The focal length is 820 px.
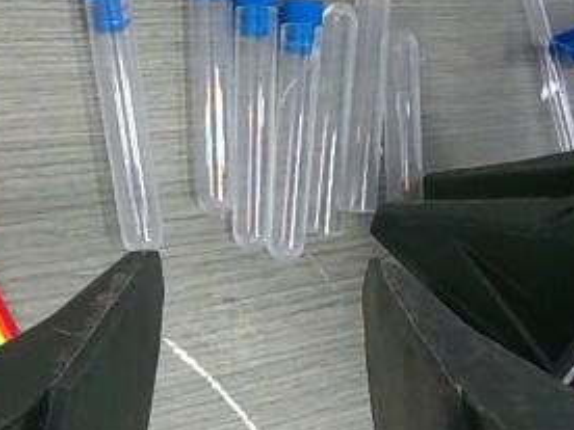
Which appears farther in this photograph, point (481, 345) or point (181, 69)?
point (181, 69)

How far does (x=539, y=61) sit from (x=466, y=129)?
1.74 inches

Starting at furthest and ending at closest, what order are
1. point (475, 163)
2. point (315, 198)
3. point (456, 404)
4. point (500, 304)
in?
point (475, 163) → point (315, 198) → point (500, 304) → point (456, 404)

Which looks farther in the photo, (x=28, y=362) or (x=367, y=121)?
(x=367, y=121)

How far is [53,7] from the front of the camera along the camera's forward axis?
0.749 ft

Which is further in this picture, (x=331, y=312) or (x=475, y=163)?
(x=475, y=163)

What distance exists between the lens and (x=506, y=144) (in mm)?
315

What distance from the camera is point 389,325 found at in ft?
0.382

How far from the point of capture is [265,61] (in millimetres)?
260

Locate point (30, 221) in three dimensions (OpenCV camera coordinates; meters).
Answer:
(-0.074, 0.002, 0.232)

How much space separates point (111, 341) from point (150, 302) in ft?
0.110

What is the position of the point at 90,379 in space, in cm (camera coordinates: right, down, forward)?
(-2.2, 1.8, 9.2)

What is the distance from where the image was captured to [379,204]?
0.894ft

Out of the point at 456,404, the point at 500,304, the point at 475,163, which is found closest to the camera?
the point at 456,404

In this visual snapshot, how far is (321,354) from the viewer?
0.934 ft

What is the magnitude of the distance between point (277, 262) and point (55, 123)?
8.6 cm

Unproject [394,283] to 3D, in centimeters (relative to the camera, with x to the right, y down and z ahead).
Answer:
(1.6, 1.1, 12.7)

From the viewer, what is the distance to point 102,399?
9.9 centimetres

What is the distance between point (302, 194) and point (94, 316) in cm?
16.6

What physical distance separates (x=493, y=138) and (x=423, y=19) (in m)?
0.055

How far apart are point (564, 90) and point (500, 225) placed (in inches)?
4.69

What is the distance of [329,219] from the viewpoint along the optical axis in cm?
27.9

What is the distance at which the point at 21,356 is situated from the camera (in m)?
0.095
